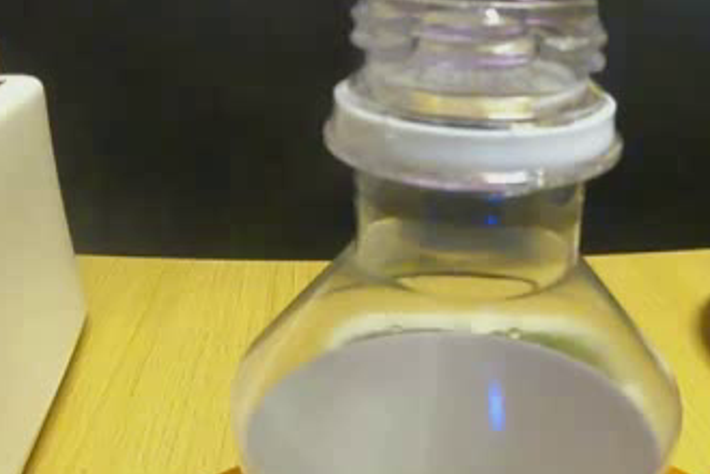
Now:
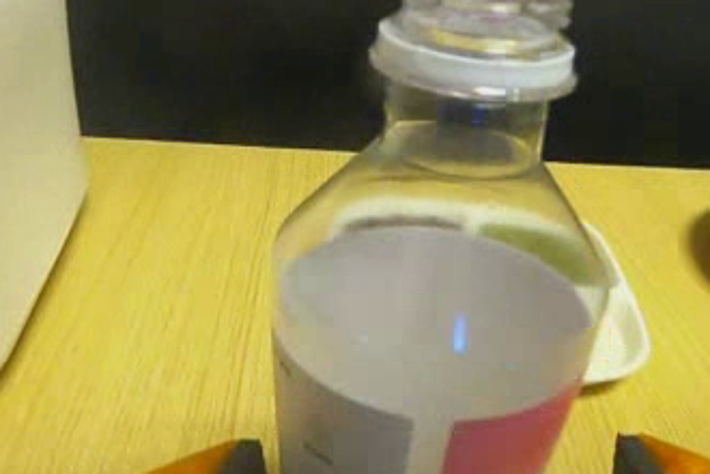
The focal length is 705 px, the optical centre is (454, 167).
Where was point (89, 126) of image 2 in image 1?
[85, 246]
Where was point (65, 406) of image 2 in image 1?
out of view
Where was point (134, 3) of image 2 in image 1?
[126, 111]
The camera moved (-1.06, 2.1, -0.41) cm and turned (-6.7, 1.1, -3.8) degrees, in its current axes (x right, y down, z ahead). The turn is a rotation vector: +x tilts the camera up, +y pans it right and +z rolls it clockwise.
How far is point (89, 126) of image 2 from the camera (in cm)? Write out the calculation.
In image 1: (85, 246)
Lens distortion: too large to triangulate
Estimated depth ~ 52.3 cm
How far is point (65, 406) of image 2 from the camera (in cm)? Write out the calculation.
In image 1: out of view, so can't triangulate
Estimated depth ~ 23.3 cm
